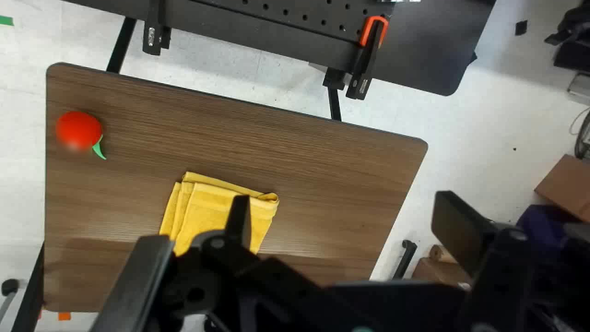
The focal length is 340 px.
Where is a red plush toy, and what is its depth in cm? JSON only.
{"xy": [79, 131], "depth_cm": 44.7}
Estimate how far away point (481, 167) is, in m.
1.524
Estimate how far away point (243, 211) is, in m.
0.139
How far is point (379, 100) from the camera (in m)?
1.278
